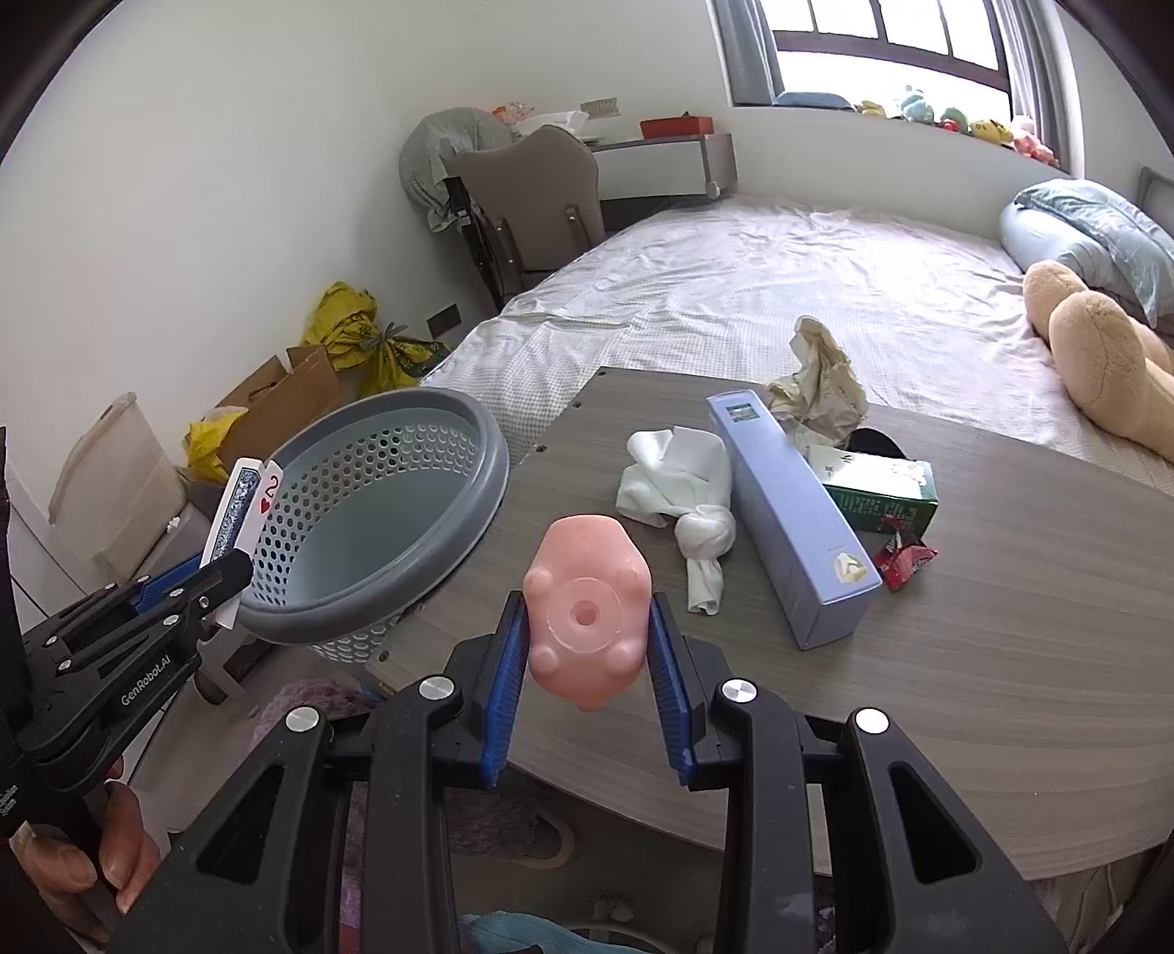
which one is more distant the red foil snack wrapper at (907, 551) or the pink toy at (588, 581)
the red foil snack wrapper
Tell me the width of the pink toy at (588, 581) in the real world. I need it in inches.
1.1 inches
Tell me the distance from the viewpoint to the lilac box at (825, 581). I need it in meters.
0.162 meters
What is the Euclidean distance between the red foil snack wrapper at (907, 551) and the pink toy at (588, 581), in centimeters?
18.4 centimeters
